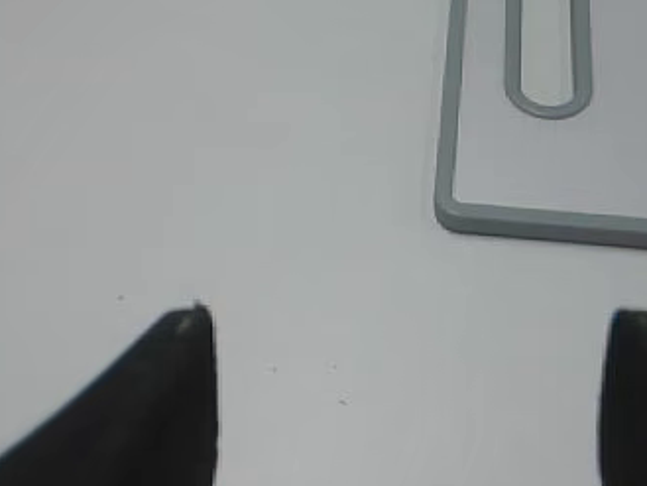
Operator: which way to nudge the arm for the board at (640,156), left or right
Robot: right
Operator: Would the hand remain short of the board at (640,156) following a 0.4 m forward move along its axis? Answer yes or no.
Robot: no
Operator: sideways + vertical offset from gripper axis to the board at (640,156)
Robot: right 0.104 m; down 0.087 m
